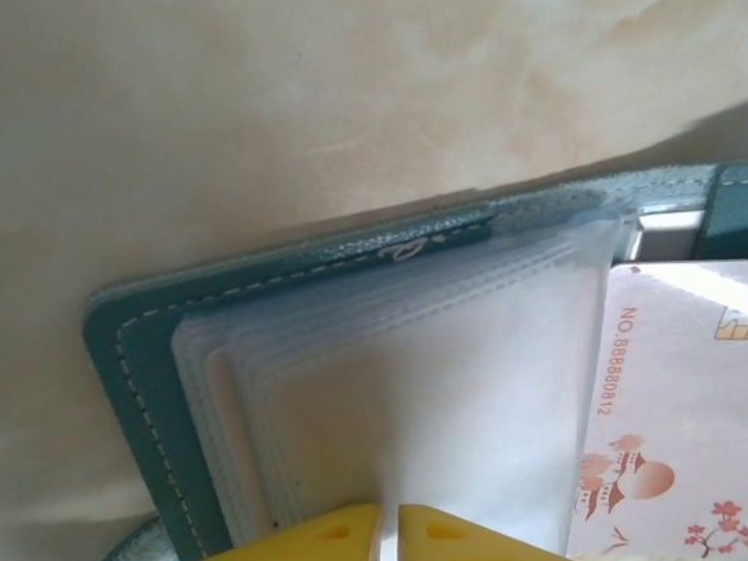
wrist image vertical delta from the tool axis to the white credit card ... 2.4 centimetres up
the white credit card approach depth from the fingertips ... 2.0 centimetres
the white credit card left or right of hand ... right
